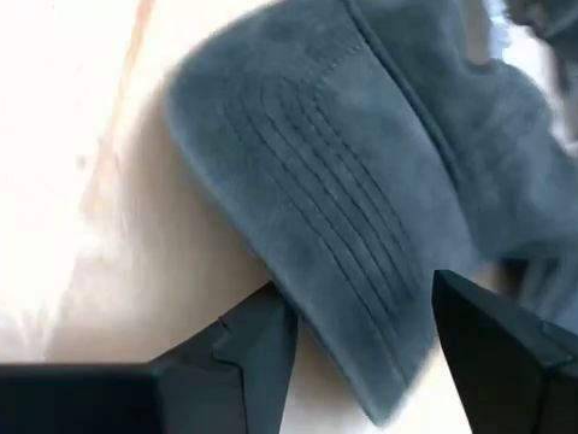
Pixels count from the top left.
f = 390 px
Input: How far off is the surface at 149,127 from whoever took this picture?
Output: The camera is 11.1 cm from the surface at 149,127.
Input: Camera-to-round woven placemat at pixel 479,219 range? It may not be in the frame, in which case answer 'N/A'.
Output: N/A
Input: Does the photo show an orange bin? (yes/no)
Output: no
